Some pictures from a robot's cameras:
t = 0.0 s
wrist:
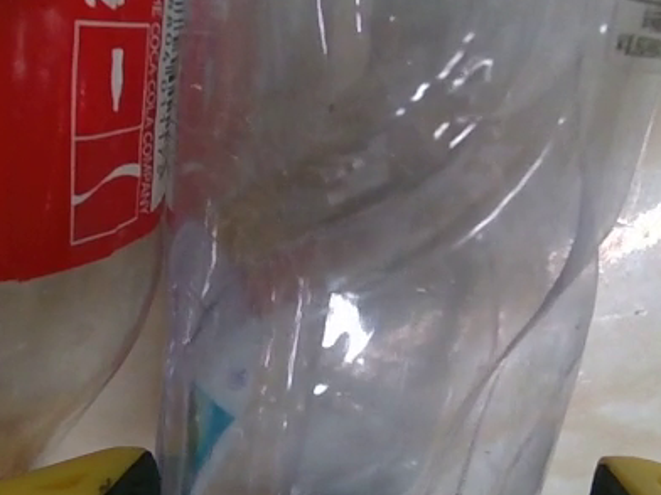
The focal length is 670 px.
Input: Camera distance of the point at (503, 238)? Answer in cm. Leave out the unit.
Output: 11.7
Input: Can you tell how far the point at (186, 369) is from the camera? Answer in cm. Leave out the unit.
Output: 12.8
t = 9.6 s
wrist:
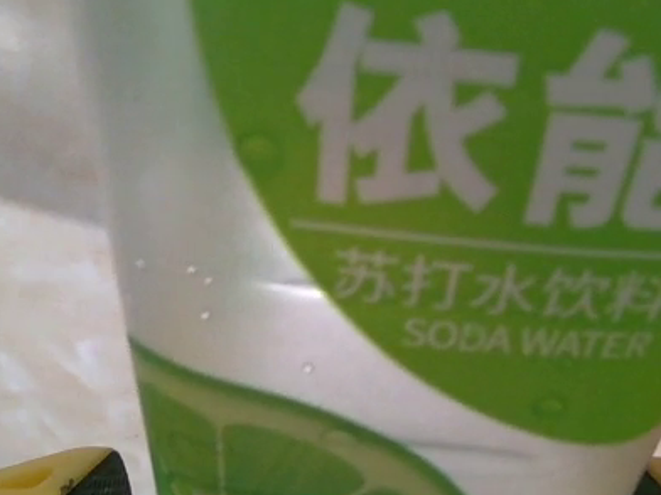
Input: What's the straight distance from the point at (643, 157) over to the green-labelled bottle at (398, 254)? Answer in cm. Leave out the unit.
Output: 1.6
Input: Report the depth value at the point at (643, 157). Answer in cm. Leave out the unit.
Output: 3.8
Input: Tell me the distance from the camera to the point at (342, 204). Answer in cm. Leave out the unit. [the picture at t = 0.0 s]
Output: 11.6
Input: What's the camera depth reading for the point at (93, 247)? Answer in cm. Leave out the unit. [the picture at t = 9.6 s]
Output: 12.0
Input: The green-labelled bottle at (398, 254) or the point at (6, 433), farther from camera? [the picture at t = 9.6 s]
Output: point at (6, 433)
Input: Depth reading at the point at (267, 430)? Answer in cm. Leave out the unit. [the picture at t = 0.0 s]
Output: 13.2
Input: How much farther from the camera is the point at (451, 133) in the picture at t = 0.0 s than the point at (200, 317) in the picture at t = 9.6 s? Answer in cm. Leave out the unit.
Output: 6.0
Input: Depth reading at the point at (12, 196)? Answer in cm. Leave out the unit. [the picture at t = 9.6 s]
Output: 11.6
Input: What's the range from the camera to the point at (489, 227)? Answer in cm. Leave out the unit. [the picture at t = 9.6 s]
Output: 4.2
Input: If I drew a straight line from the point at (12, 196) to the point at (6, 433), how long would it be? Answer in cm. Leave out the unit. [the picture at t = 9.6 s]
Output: 6.8
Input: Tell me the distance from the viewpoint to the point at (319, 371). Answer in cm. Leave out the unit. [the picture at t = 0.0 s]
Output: 12.7
